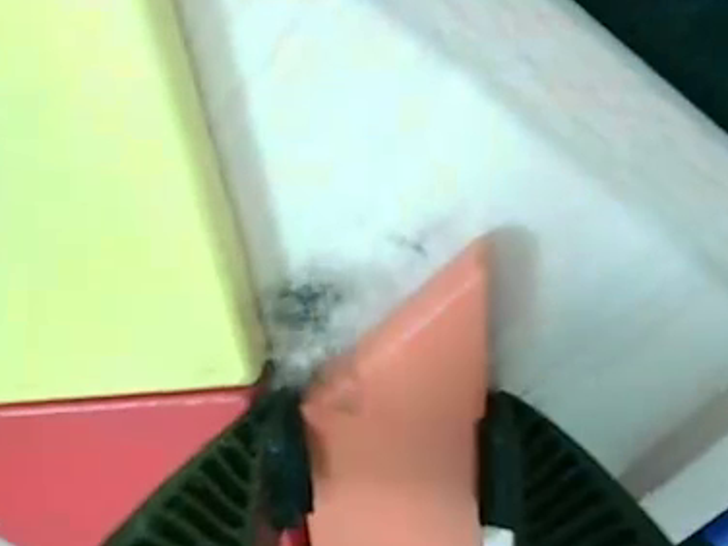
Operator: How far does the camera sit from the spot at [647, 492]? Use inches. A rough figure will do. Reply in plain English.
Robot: The camera is separated from the spot at [647, 492] by 5 in.
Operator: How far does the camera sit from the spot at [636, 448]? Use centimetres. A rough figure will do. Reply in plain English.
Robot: Relative to the camera, the spot at [636, 448] sits at a depth of 13 cm.
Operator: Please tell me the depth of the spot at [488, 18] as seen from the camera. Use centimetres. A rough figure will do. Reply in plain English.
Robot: In this image, the depth of the spot at [488, 18] is roughly 9 cm.
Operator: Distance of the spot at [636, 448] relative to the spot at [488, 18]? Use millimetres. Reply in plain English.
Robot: Going straight from the spot at [488, 18] to the spot at [636, 448] covers 67 mm.
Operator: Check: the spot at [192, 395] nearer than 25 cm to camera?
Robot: Yep
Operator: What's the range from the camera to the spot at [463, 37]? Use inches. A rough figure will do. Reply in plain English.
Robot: The estimated depth of the spot at [463, 37] from the camera is 4 in.
